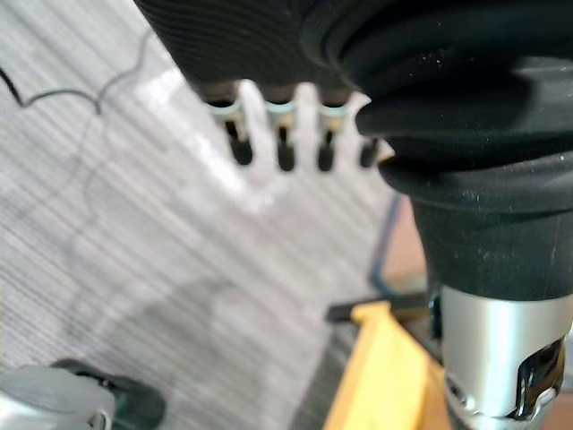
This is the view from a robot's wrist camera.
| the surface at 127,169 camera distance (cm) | 51.9 |
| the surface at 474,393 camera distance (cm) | 7.8 |
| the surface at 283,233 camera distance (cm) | 66.8 |
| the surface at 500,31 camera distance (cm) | 4.2 |
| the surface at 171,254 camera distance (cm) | 51.4 |
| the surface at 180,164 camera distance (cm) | 58.1 |
